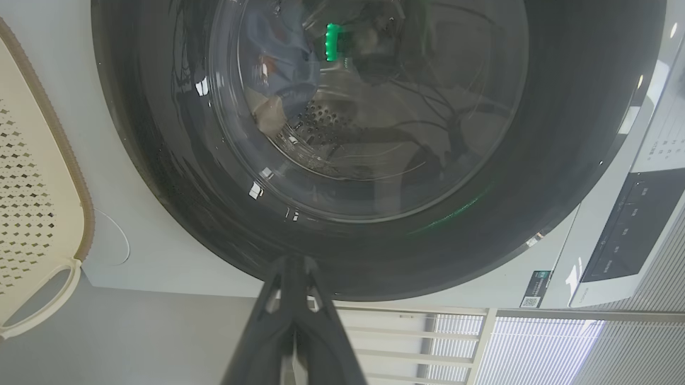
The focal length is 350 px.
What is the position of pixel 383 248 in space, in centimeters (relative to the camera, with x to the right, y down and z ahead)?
(4.2, 5.8, 36.4)

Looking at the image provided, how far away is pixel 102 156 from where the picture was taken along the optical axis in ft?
1.192

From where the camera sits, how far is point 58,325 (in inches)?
16.84

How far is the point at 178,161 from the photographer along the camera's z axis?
32.0 centimetres

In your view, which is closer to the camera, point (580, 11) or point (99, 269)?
point (580, 11)

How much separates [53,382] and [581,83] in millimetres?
688

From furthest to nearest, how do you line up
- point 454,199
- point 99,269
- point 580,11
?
point 99,269 > point 454,199 > point 580,11

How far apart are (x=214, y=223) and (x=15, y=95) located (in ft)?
0.753

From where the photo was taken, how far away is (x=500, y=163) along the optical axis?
1.081ft

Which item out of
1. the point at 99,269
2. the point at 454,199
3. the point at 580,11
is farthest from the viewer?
the point at 99,269

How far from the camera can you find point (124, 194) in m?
0.388

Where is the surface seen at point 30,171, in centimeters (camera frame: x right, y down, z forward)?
(-33.8, -2.3, 33.1)

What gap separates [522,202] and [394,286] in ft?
0.480

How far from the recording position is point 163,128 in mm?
306

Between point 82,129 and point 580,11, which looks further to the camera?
point 82,129

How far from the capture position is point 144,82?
0.940 feet

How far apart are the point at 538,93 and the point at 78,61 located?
426mm

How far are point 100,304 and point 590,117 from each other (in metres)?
0.676

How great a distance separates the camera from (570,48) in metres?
0.280

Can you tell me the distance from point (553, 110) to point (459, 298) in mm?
240

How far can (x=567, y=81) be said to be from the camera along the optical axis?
28.9cm

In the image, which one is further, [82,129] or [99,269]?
[99,269]

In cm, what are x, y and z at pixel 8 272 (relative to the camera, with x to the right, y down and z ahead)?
(-34.6, 8.3, 30.9)
